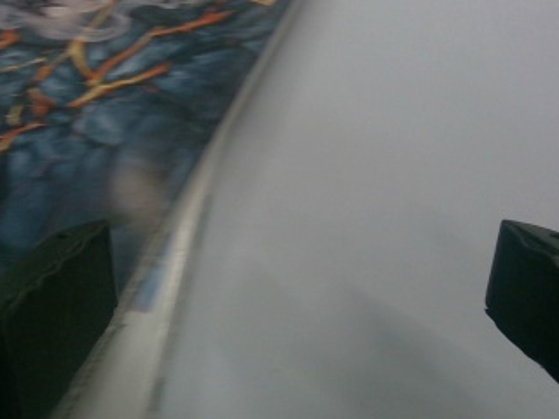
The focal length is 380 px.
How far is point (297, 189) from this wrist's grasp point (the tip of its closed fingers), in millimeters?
39

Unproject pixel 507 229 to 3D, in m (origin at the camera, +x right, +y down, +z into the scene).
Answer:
(0.047, 0.004, 0.079)

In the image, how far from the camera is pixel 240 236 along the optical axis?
138 millimetres

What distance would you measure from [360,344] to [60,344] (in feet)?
0.287

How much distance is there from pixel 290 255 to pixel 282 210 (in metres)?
0.019

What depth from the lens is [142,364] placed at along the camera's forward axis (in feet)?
0.343

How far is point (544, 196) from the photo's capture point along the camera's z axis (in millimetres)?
151

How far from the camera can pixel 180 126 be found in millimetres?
130

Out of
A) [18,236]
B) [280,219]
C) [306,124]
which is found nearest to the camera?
[18,236]

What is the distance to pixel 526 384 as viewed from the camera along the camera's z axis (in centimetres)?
11.7

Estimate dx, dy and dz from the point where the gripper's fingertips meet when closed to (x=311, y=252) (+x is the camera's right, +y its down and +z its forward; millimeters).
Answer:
(6, 9, 23)

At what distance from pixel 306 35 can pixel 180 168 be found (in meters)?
0.115

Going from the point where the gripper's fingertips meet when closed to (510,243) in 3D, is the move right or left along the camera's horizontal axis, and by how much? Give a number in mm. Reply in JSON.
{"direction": "right", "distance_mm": 42}

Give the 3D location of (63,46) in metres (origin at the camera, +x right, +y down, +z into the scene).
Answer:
(-0.087, -0.066, 0.149)

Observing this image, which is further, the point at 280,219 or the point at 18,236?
the point at 280,219

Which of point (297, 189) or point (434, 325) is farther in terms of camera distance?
point (297, 189)

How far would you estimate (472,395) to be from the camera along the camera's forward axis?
115 mm

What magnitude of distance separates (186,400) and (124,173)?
7.2 cm

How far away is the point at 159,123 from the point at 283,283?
70mm

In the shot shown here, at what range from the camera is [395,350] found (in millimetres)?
121

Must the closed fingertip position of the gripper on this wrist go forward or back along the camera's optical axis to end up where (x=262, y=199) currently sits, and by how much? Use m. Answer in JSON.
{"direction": "forward", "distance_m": 0.033}

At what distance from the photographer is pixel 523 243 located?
7.5 centimetres

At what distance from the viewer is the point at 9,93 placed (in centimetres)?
13.6

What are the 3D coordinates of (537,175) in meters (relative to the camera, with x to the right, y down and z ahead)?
(0.104, -0.014, 0.156)

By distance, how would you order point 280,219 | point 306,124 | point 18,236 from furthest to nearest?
1. point 306,124
2. point 280,219
3. point 18,236

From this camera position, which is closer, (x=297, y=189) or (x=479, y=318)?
(x=479, y=318)

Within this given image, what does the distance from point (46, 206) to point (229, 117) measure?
0.067m
